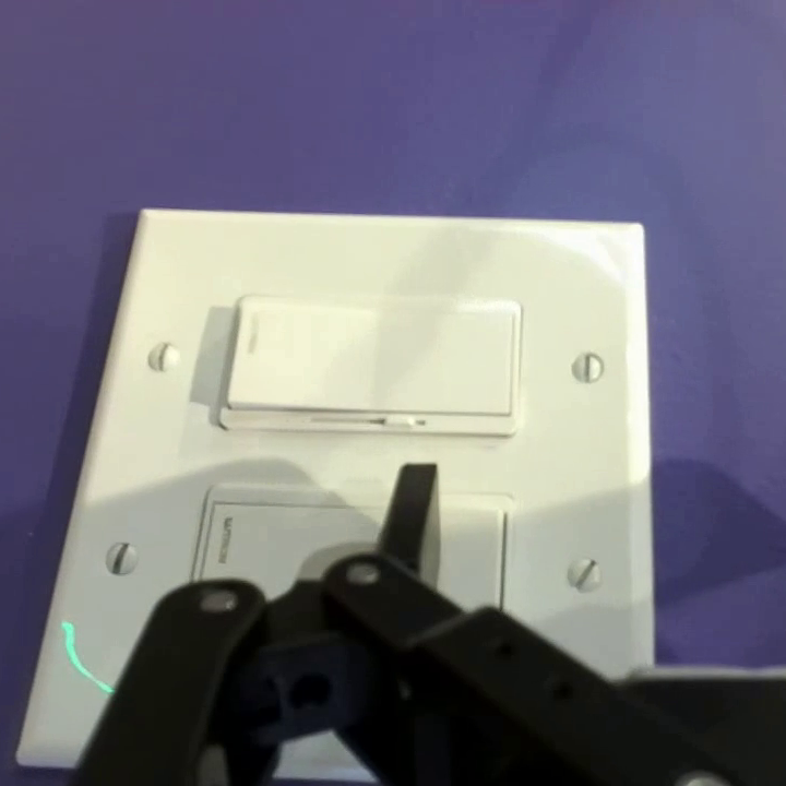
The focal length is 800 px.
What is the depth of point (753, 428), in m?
0.182
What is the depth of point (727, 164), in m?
0.207
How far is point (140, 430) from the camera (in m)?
0.178
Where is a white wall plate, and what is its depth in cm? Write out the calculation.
Location: (569, 469)
Endpoints: (75, 489), (651, 489)
Apparent span = 651 - 75 = 576 px
Real span ≈ 12.5 cm
Depth = focal length * real span / apparent span = 800 * 12.5 / 576 = 17.4 cm
